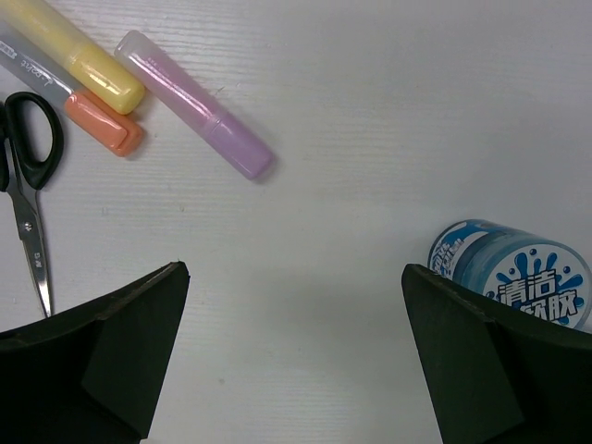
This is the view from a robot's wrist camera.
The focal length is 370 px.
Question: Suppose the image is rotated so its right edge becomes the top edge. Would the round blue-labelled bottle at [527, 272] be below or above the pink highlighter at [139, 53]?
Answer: above

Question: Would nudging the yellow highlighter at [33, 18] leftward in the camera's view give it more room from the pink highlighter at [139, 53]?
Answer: yes

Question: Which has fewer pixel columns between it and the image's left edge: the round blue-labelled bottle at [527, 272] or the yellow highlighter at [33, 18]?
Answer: the yellow highlighter

